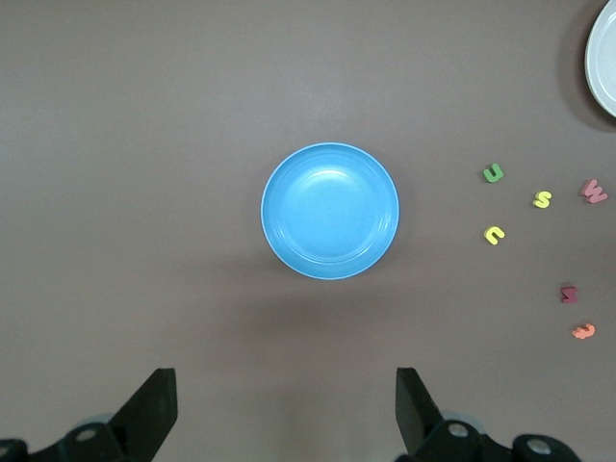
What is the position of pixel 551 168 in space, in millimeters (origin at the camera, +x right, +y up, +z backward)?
(356, 98, -547)

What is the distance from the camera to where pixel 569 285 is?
1.894ft

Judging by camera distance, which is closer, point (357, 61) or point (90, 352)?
point (357, 61)

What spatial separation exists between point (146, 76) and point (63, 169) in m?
0.188

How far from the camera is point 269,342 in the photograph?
59.5cm

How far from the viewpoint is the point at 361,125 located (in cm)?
53.7

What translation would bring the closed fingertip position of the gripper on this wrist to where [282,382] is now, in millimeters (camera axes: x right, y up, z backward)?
(-36, -178, -442)

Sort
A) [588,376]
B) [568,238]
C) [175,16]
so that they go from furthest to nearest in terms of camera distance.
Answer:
[588,376]
[568,238]
[175,16]

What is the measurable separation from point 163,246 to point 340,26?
410mm

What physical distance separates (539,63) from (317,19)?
0.318m

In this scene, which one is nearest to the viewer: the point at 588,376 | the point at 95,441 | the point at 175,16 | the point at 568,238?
the point at 95,441

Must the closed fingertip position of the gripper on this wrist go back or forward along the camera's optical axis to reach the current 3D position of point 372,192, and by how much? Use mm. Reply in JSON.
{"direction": "forward", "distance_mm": 379}

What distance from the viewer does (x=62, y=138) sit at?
541 millimetres

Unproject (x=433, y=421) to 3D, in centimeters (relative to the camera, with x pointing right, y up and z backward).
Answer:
(3.8, -5.7, -11.3)

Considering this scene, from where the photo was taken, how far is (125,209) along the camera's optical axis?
0.559 m

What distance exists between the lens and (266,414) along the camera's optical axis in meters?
0.617

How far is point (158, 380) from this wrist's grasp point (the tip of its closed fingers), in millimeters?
54

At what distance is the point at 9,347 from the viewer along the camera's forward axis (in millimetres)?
598

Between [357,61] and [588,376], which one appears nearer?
[357,61]

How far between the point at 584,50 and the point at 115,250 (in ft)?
2.428

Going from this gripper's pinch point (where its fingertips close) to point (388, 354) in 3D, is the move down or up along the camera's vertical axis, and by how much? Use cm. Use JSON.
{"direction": "down", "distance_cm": 13.0}

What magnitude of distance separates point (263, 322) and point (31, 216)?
1.273 feet

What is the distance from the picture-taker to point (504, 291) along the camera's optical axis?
0.579 meters

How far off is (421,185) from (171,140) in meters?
0.371

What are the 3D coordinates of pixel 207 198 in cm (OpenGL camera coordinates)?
(-15.4, 5.4, -55.6)

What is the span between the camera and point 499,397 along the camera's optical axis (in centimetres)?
61.0

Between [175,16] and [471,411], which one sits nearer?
[175,16]
